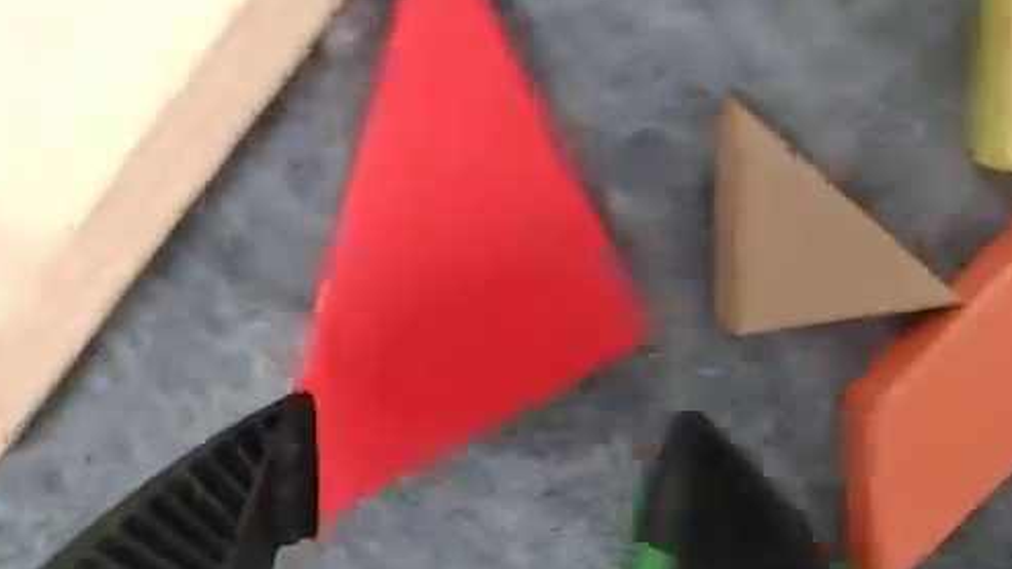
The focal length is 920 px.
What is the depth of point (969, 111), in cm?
13.6
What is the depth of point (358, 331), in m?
0.138
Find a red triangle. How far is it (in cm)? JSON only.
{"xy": [462, 220], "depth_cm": 13.3}
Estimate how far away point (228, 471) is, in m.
0.110
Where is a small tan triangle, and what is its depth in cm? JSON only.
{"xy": [801, 241], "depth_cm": 13.3}
